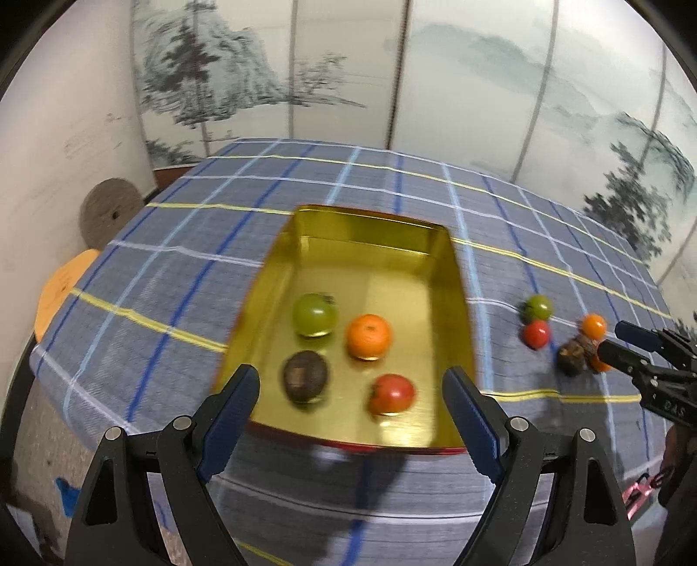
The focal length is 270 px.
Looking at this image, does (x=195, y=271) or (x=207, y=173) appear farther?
(x=207, y=173)

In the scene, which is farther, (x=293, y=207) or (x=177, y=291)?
(x=293, y=207)

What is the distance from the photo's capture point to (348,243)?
320 millimetres

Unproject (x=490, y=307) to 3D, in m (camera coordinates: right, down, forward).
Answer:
(0.158, 0.014, 0.269)

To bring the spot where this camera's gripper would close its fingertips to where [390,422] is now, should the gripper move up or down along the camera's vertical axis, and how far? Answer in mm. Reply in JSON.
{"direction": "down", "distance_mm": 64}

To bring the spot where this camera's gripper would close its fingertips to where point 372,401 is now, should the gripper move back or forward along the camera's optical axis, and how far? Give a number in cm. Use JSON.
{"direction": "forward", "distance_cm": 5.6}

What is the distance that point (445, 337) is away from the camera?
245 mm

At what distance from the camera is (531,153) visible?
27.92 inches

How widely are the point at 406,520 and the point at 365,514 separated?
0.031 metres

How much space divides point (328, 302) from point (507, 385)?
185 mm

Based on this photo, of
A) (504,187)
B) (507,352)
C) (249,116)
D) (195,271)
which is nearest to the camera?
(507,352)

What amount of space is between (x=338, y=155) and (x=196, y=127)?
1079mm

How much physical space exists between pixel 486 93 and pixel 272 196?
801mm

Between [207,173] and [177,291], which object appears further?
[207,173]

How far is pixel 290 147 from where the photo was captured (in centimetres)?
55.2

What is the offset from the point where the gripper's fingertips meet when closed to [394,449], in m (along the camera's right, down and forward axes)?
(0.026, 0.055, 0.005)

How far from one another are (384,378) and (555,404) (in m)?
0.191

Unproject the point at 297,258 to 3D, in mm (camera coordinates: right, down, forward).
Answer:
(-58, -41, 297)

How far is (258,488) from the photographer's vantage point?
14.7cm

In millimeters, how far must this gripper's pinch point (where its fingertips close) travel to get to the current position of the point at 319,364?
61

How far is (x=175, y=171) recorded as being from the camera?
4.078 feet

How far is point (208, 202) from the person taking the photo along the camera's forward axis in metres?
0.378

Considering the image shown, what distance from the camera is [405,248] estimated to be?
0.318 meters

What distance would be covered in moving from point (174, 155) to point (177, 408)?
1.588 m

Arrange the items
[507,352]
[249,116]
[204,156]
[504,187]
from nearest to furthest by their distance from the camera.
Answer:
[507,352]
[504,187]
[249,116]
[204,156]

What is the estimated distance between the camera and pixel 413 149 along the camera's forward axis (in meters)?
0.842

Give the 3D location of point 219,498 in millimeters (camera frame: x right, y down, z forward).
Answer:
(-95, 148, 135)
